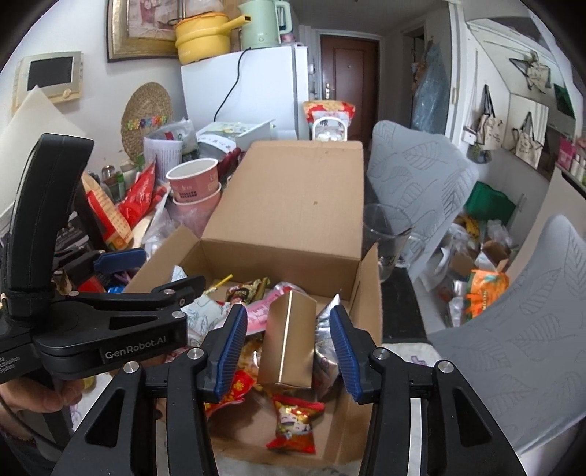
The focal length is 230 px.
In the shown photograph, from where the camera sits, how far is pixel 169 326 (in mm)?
94

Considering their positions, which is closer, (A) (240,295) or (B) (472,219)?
(A) (240,295)

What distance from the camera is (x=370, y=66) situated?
2411 millimetres

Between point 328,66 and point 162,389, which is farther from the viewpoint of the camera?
point 328,66

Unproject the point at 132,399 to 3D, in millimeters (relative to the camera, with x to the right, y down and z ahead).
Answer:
(-50, 48, 48)

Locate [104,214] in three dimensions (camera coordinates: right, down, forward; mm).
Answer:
(-300, -58, 274)

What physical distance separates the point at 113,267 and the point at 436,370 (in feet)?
0.76

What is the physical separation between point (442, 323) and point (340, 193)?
115.8 centimetres

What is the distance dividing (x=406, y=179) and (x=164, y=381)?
609 mm

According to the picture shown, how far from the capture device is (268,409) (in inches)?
8.23

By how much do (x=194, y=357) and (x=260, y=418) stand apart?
195 mm

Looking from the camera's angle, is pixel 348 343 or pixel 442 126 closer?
pixel 348 343

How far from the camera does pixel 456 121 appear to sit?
1081 millimetres

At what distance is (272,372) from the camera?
0.18m

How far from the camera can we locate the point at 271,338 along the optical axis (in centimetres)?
21.6

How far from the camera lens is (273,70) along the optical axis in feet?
2.05

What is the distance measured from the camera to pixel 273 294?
0.989ft
